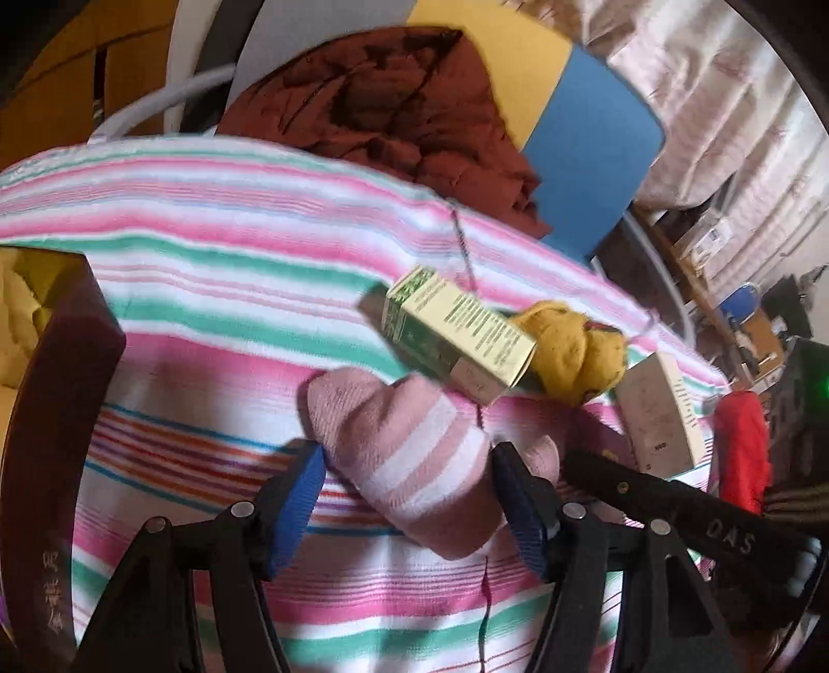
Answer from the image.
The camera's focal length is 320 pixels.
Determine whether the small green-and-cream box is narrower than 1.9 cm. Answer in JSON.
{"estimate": false}
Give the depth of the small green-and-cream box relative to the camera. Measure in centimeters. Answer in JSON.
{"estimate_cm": 14.1}
